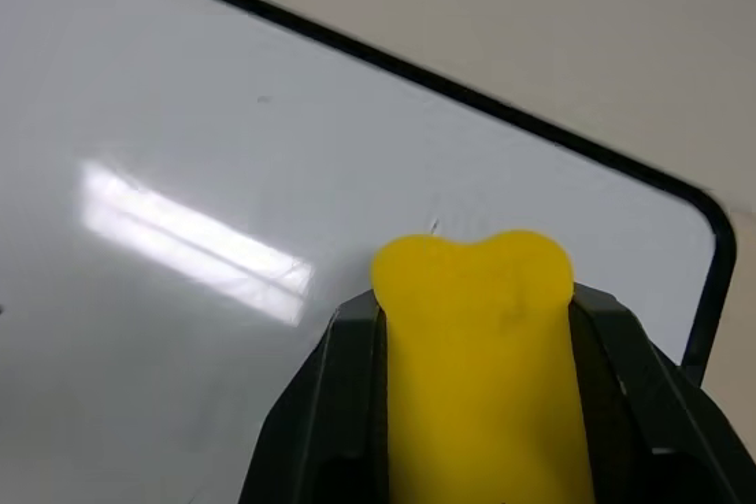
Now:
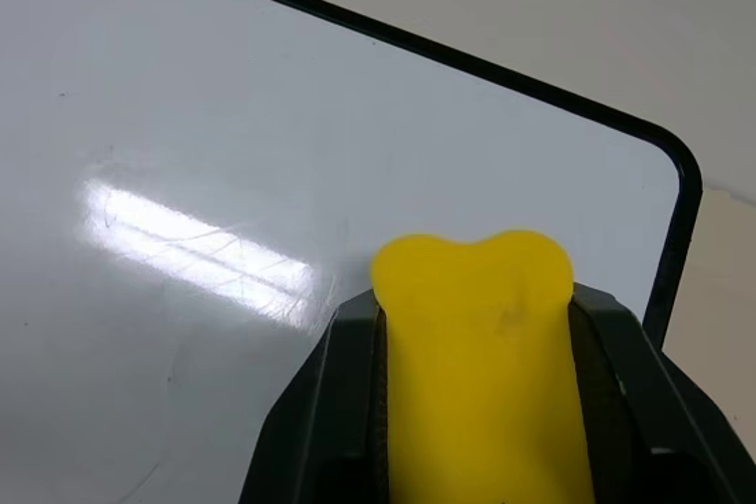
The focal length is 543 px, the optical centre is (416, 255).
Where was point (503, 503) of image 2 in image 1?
moved
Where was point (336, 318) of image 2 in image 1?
on the gripper
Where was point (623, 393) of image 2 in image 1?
on the gripper
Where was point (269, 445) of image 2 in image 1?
on the gripper
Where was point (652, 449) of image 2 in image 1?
on the gripper
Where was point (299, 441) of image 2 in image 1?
on the gripper
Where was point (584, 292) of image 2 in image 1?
on the gripper
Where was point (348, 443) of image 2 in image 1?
on the gripper
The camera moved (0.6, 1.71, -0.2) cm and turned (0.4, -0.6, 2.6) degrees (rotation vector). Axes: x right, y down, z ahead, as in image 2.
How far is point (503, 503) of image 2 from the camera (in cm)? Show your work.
Match in image 1: it moved, so can't triangulate
Estimated depth ~ 7.4 cm
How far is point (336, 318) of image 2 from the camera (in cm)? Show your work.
Match in image 1: it moves with the camera, so can't triangulate
Estimated depth ~ 8.5 cm
